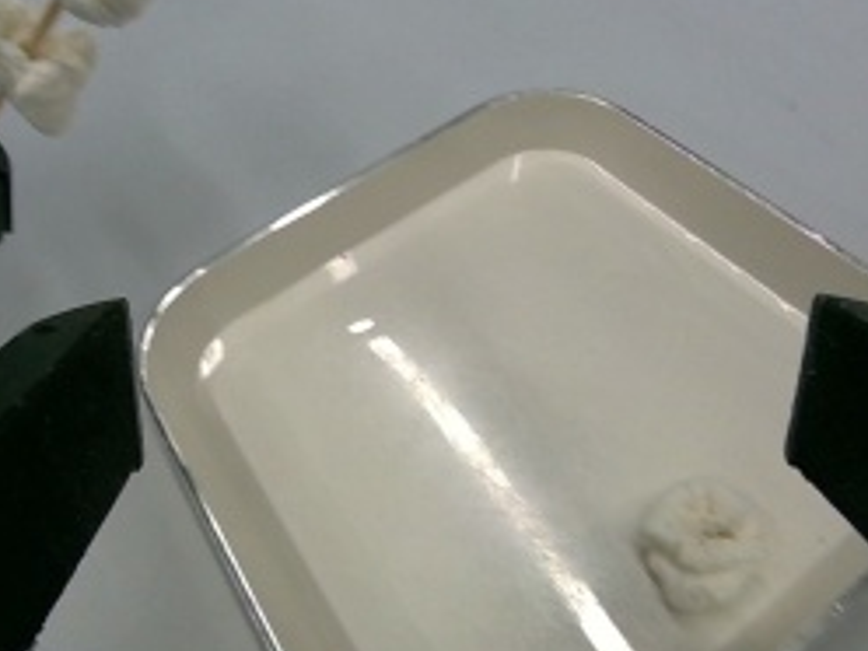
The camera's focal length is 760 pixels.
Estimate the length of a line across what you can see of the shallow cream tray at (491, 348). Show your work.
True span ~ 15.1 cm
Edges: (242, 591), (862, 267)
Span in pixels = sqrt((862 - 242)**2 + (591 - 267)**2) = 700 px
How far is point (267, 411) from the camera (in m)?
0.193
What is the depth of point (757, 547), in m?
0.148
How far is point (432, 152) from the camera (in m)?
0.224
